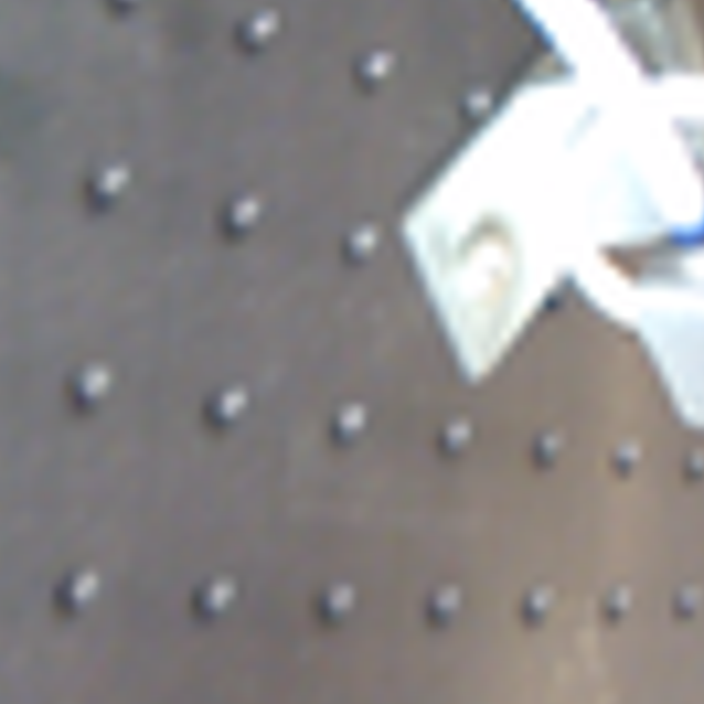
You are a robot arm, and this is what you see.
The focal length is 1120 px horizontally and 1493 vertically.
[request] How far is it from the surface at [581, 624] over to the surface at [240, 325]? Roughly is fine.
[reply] 9 centimetres
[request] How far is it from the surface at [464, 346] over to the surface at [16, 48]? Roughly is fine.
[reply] 9 centimetres
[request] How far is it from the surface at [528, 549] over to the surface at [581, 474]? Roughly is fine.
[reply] 2 centimetres
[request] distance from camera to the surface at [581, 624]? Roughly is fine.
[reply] 23 centimetres
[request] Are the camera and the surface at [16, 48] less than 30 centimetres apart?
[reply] yes
